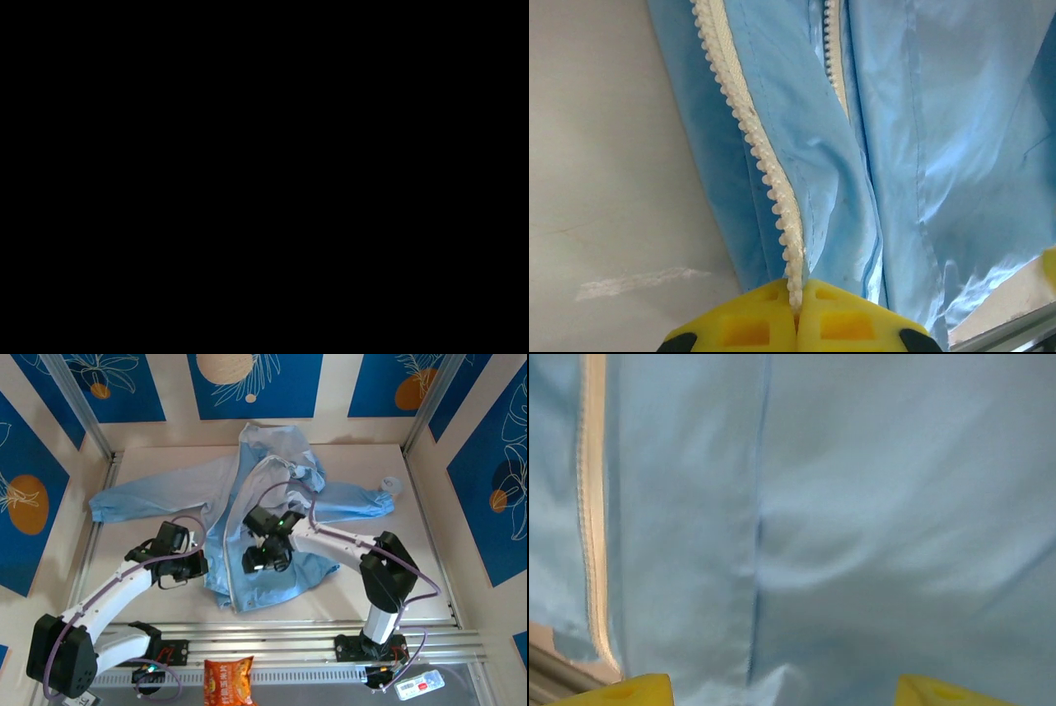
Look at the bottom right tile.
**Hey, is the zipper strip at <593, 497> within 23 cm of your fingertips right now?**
yes

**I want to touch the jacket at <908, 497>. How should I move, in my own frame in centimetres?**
3.9 cm right, 3.5 cm up and 4.7 cm forward

